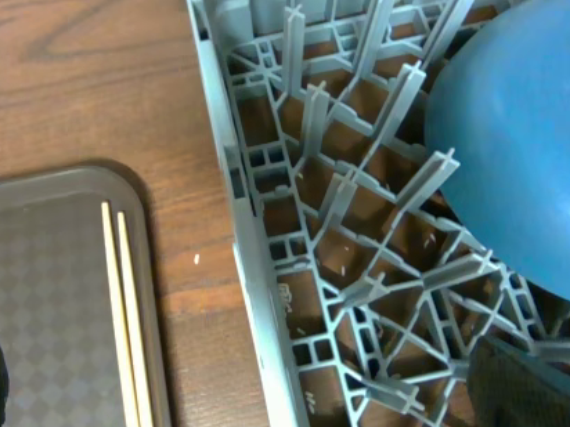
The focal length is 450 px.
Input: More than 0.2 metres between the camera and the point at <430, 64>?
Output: yes
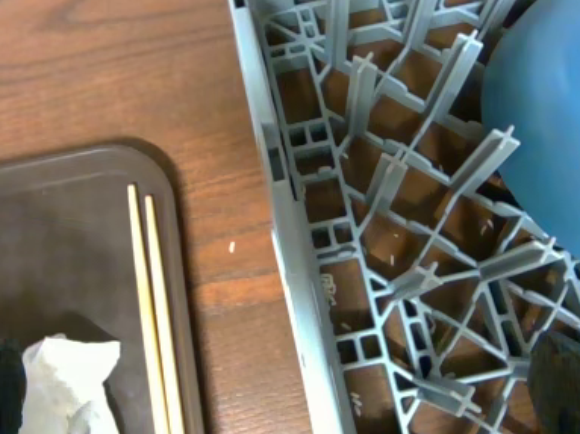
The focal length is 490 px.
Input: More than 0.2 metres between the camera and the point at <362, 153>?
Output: yes
